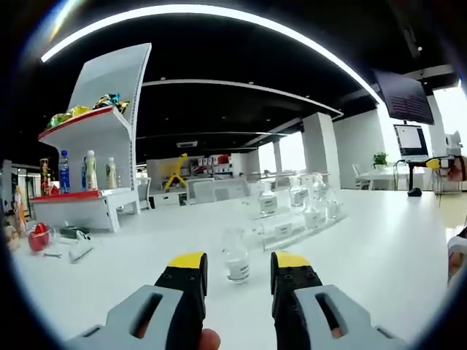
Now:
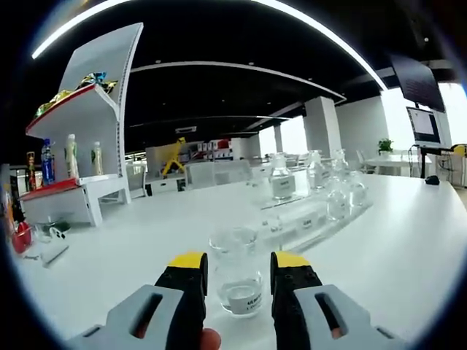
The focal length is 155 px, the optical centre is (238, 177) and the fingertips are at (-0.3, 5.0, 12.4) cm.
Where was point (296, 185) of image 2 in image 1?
[278, 203]
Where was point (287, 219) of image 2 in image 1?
[269, 227]
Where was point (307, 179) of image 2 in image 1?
[289, 198]
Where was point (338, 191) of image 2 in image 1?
[312, 207]
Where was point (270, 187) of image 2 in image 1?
[258, 204]
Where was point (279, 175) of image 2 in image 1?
[266, 195]
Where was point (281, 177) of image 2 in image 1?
[266, 197]
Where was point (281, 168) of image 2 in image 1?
[267, 191]
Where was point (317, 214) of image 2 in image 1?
[294, 224]
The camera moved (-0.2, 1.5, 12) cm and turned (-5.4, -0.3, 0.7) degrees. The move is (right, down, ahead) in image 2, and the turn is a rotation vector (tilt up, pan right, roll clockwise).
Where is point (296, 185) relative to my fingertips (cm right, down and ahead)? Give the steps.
Match in image 1: (278, 203)
Lens distortion: too large to triangulate
Depth by eye ~ 29.5 cm
Right of the camera ~ 11.7 cm
Down from the camera ~ 1.6 cm
From the fingertips = (right, down, depth) - fingertips = (11.7, 1.6, 29.5) - (-0.3, 5.0, 12.4) = (12.0, -3.4, 17.1) cm
Between the fingers? no
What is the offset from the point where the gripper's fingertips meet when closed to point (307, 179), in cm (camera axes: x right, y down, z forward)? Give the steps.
Match in image 1: (289, 198)
Lens distortion: too large to triangulate
Depth by eye ~ 30.8 cm
Right of the camera ~ 14.8 cm
Down from the camera ~ 0.5 cm
From the fingertips = (right, down, depth) - fingertips = (14.8, 0.5, 30.8) - (-0.3, 5.0, 12.4) = (15.1, -4.5, 18.4) cm
Between the fingers? no
